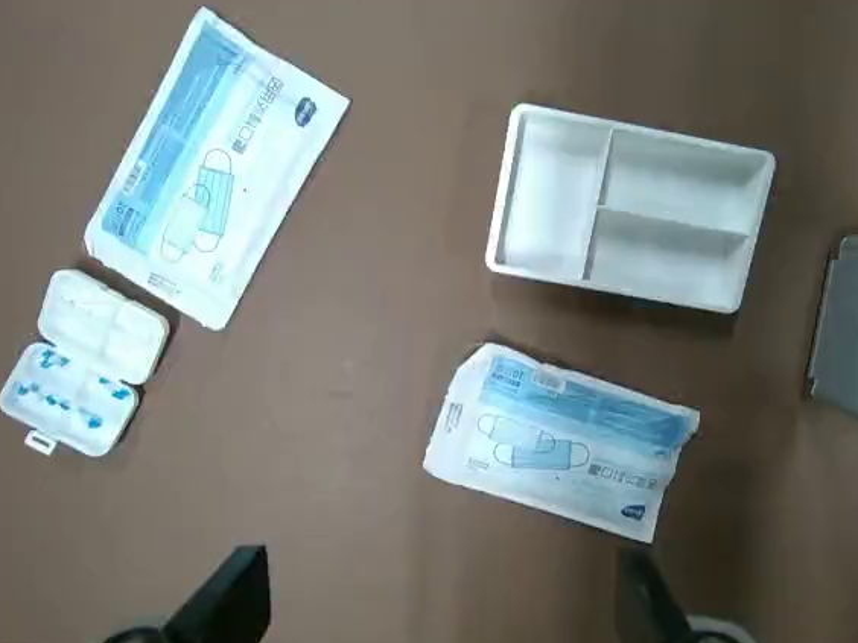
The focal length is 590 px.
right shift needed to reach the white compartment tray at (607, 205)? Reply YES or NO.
YES

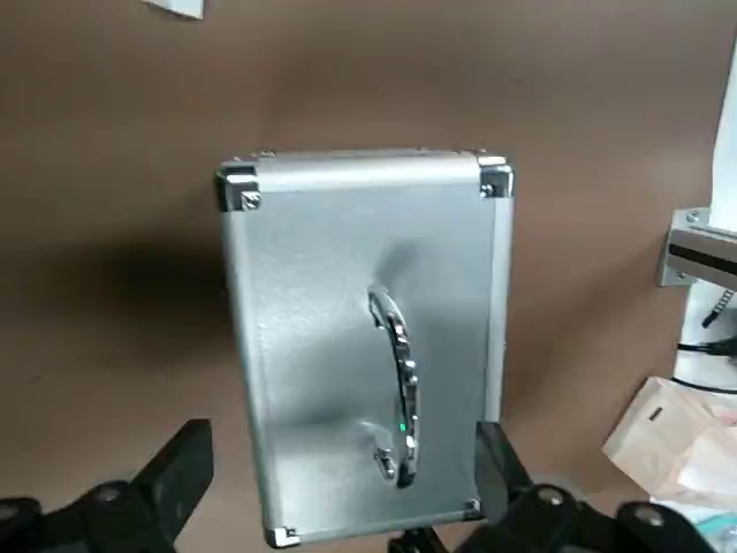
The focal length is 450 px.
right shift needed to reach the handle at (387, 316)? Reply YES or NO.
YES

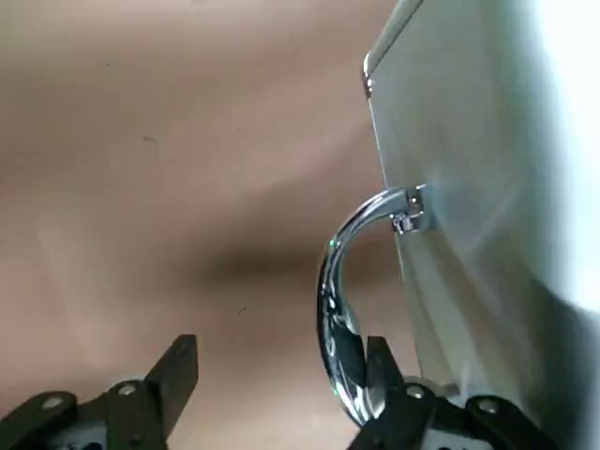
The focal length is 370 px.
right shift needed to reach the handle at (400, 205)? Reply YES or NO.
YES

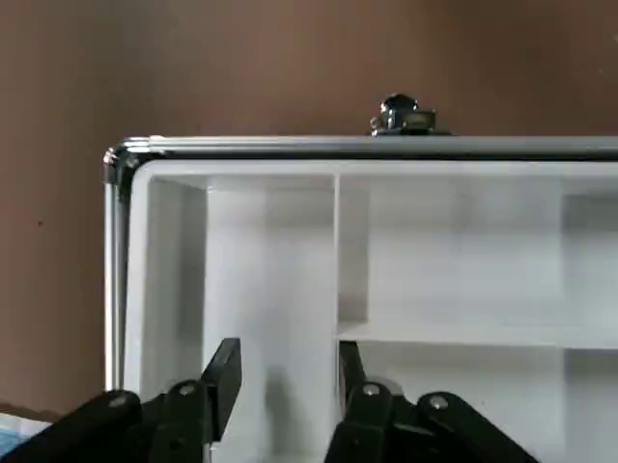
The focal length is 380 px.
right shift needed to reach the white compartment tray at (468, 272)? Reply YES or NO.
YES

